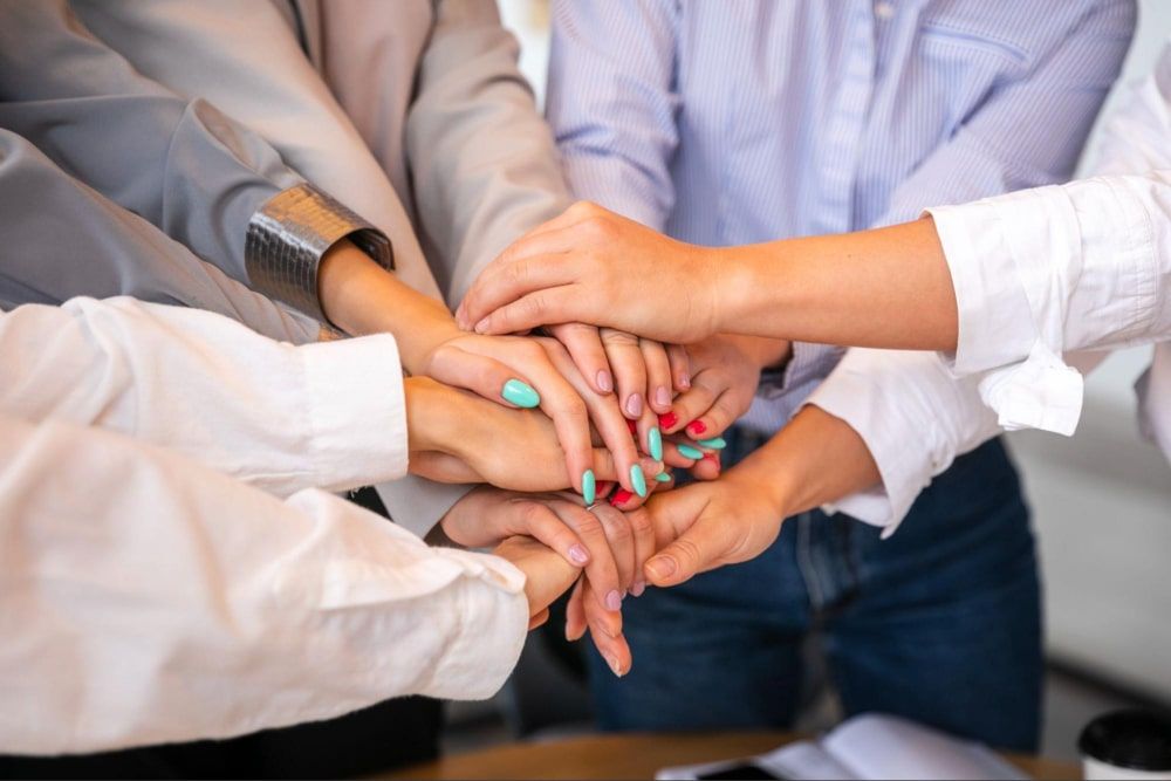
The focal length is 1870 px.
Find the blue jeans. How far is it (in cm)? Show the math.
Location: (863, 614)
Endpoints: (593, 673), (1039, 586)
Size in pixels = sqrt((1039 - 593)^2 + (673 - 586)^2) = 454 px
True size ≈ 38.7 cm
Distance = focal length * true size / size in pixels = 1870 * 38.7 / 454 = 159.4 cm
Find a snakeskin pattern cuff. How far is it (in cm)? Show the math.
Location: (303, 244)
Endpoints: (246, 265), (365, 221)
Size in pixels = sqrt((365 - 246)^2 + (265 - 221)^2) = 127 px
True size ≈ 8.5 cm
Distance = focal length * true size / size in pixels = 1870 * 8.5 / 127 = 125.2 cm
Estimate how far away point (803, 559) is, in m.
1.540
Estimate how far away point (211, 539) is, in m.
1.011
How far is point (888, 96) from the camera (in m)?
1.427
